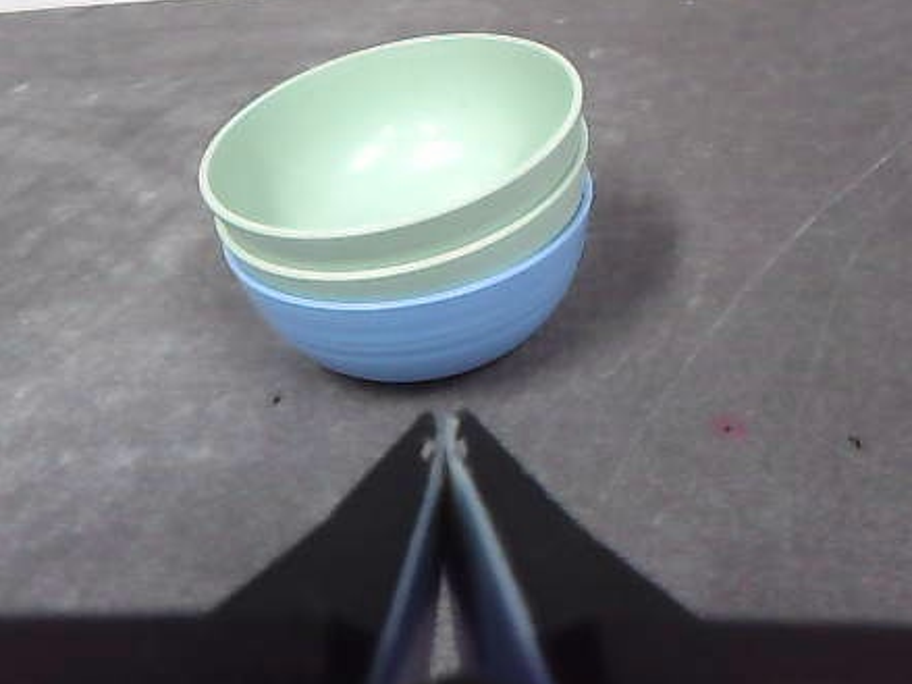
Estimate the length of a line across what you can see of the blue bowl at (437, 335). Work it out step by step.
True size ≈ 10.6 cm
Edge pixels: (272, 327), (579, 263)
Apparent size = √((579 - 272)² + (327 - 263)²) = 314 px
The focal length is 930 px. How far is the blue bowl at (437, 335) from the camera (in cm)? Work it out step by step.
Distance from the camera = focal length · true size / apparent size = 930 · 10.6 / 314 = 31.4 cm
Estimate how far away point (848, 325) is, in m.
0.327
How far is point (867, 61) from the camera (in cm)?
50.8
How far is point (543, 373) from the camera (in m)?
0.333
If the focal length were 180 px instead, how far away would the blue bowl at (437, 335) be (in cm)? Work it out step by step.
Distance from the camera = focal length · true size / apparent size = 180 · 10.6 / 314 = 6.1 cm
